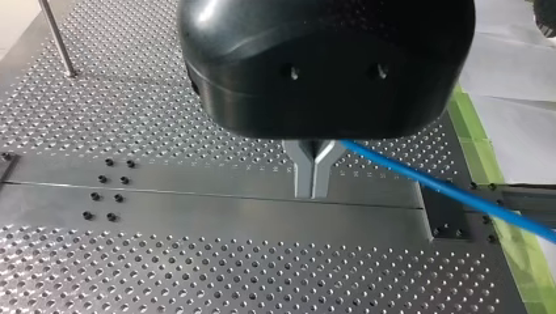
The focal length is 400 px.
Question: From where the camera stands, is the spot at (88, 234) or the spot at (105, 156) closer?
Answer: spot at (88, 234)

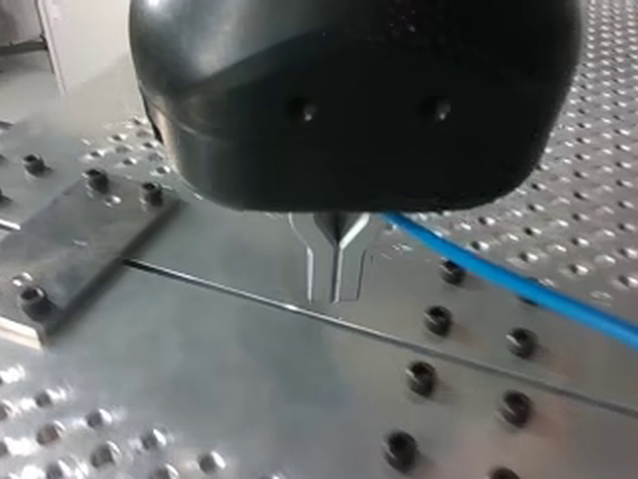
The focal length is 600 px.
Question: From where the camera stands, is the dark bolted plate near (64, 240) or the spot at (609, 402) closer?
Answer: spot at (609, 402)

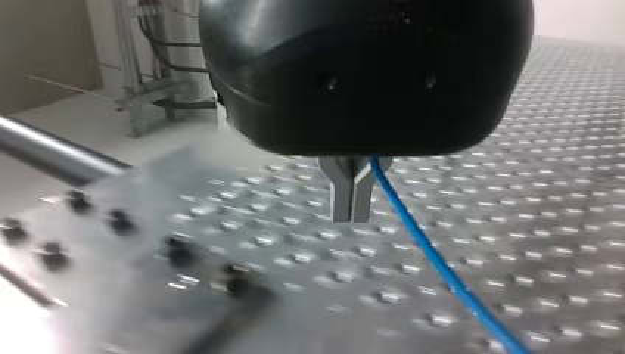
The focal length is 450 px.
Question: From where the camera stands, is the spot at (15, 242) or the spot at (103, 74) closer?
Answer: spot at (15, 242)

